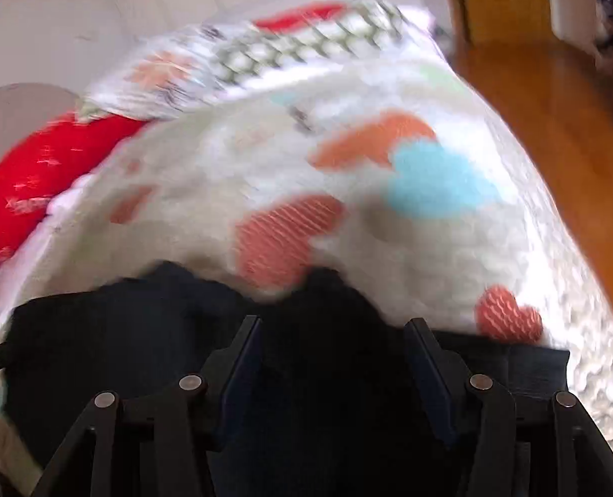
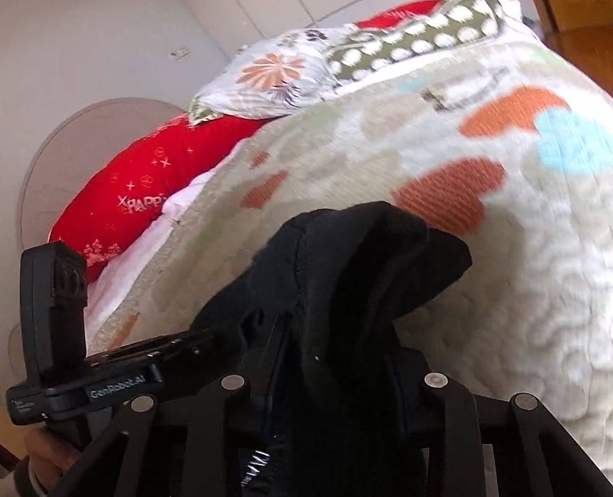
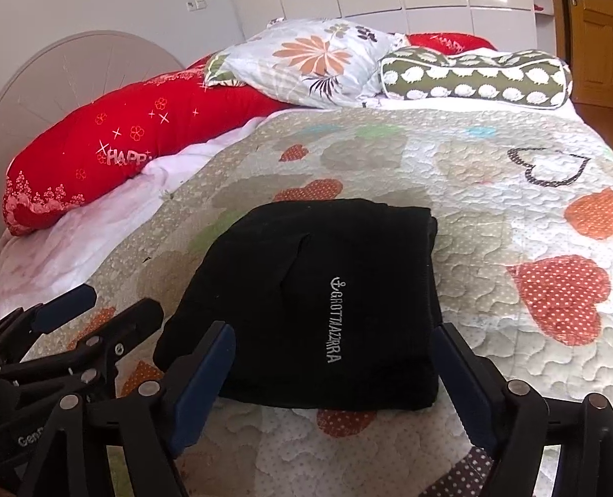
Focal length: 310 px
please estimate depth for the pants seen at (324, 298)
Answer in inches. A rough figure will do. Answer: 8in
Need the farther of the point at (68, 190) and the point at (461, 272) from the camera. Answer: the point at (68, 190)
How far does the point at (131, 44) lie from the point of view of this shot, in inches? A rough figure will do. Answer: 48in
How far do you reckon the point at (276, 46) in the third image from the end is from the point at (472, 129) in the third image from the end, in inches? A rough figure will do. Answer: 18in
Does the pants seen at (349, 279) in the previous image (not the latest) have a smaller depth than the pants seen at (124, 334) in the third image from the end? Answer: yes
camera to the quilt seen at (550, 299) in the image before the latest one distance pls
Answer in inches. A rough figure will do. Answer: 5in
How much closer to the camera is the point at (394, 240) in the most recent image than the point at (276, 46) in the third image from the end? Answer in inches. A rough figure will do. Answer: 12in
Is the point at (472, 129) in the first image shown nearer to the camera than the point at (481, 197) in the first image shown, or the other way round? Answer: the point at (481, 197) in the first image shown
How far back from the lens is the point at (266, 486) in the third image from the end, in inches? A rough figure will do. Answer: 4in
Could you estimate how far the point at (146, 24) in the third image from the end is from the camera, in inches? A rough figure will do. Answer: 61in
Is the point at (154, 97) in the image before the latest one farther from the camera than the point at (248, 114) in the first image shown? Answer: yes
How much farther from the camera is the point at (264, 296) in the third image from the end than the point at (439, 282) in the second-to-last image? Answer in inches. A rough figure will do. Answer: 3in
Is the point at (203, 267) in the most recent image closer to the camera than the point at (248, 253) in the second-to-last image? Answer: yes
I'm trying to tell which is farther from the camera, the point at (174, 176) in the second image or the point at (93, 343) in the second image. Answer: the point at (174, 176) in the second image
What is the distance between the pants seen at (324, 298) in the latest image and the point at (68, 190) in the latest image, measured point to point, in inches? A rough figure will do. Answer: 32in
